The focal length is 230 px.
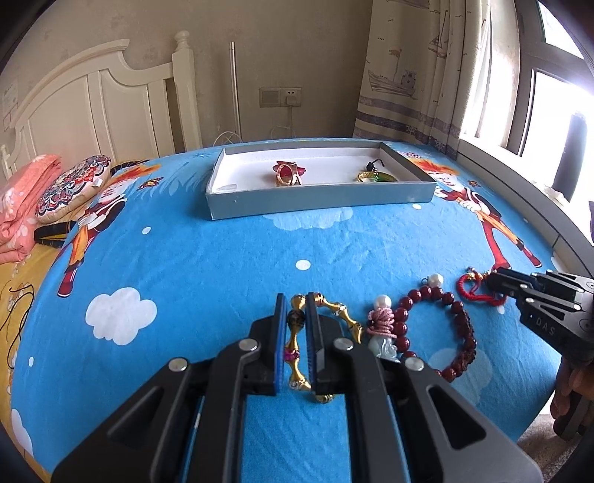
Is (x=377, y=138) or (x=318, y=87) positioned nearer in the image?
(x=377, y=138)

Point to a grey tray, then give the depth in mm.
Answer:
(319, 201), 254 mm

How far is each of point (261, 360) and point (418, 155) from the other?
0.538 m

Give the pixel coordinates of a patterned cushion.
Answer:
(74, 186)

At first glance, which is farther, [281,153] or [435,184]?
[281,153]

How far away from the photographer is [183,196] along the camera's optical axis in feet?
0.951

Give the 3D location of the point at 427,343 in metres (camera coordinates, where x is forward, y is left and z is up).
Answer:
(0.138, -0.098, -0.073)

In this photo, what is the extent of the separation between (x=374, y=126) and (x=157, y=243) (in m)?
0.725

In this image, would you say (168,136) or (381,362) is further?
(168,136)

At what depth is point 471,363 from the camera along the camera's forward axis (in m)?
0.119

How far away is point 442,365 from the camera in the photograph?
0.403ft

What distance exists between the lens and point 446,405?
0.154 feet

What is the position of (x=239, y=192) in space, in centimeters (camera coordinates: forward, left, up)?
(22.9, 5.9, 5.4)

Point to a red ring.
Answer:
[288,175]

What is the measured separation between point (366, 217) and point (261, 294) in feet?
0.490

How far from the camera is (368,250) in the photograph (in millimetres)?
213

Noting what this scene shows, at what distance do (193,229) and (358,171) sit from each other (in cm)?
26.1

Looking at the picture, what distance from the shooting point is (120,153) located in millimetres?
760

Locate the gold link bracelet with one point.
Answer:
[336, 316]

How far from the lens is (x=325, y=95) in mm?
843

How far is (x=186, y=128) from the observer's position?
0.769 m
